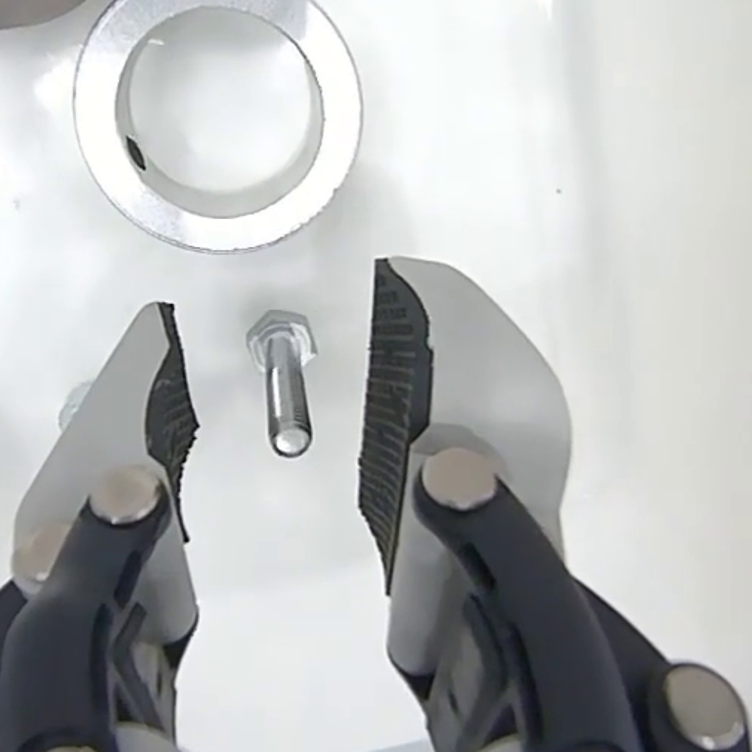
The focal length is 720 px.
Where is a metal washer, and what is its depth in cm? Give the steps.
Position in the image: (198, 219)
Edges: (73, 107), (361, 107)
Span in pixels = 361 - 73 = 288 px
Real span ~ 5.0 cm
Distance = focal length * real span / span in pixels = 720 * 5.0 / 288 = 12.5 cm
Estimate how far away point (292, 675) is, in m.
0.208
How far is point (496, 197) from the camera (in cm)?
15.4
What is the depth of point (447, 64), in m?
0.142
